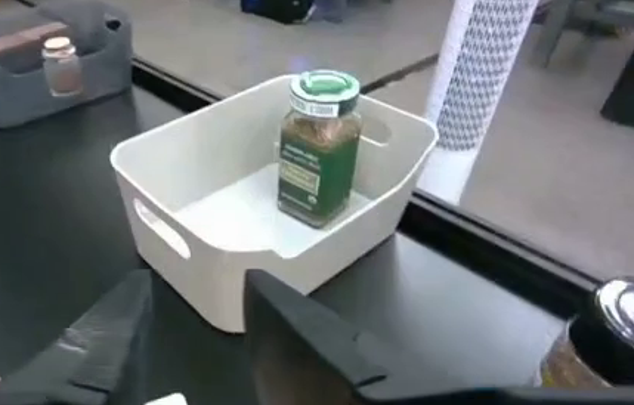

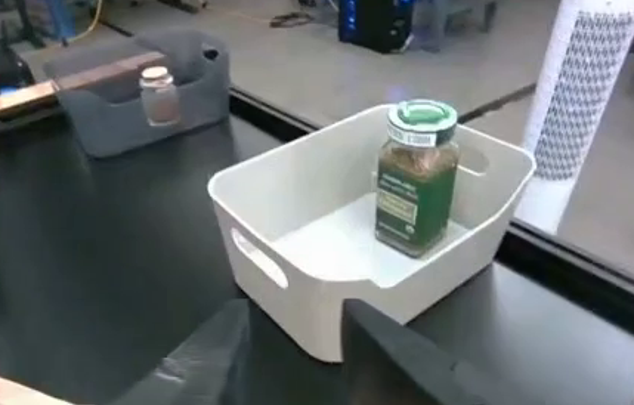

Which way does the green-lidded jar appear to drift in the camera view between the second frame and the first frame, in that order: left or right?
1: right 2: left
2
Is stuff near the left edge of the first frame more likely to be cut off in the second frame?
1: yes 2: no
2
